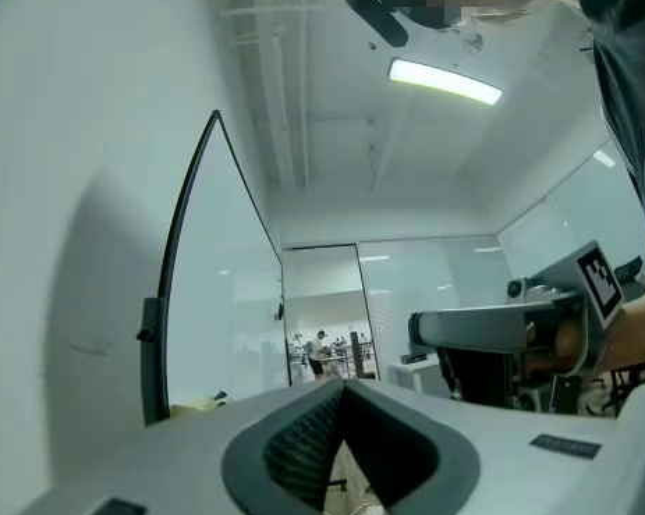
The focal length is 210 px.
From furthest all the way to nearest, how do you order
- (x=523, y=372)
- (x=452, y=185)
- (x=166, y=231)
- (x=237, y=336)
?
(x=452, y=185)
(x=166, y=231)
(x=237, y=336)
(x=523, y=372)

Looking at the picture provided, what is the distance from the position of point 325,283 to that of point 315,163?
1.734 m

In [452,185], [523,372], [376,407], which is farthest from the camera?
[452,185]

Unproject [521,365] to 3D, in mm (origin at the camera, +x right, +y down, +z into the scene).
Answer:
(149, 80, 105)

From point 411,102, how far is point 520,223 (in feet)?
7.933

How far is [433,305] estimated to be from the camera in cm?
245.3

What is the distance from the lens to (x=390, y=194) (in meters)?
3.138

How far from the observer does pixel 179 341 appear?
13.02 inches

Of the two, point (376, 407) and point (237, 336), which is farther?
point (237, 336)

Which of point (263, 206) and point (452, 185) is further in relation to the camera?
point (452, 185)

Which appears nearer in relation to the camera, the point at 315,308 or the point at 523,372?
the point at 523,372

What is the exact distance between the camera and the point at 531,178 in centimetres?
211.9

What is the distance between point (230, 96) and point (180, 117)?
0.918m

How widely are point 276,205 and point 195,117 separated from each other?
6.972 feet

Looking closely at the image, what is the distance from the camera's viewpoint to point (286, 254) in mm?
2908

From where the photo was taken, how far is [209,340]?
1.464 ft

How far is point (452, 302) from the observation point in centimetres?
246.3

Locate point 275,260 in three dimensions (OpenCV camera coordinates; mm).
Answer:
(-316, 21, 1398)

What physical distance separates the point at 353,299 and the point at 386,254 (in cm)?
77.1

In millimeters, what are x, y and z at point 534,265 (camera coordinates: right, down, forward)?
(3101, 44, 2222)

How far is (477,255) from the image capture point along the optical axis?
2.738m

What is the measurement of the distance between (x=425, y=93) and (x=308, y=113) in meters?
1.425

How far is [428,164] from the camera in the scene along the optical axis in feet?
10.151
